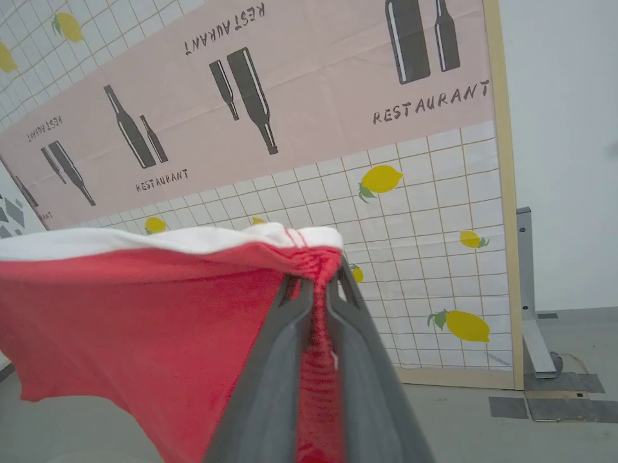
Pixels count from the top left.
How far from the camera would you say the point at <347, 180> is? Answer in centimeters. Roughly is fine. 60 centimeters
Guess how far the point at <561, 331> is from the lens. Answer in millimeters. 795 millimeters
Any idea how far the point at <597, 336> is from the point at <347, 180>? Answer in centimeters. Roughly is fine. 73 centimeters
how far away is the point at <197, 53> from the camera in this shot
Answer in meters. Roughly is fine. 0.57 meters
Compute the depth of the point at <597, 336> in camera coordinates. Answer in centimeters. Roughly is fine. 75 centimeters
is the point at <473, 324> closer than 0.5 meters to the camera Nope
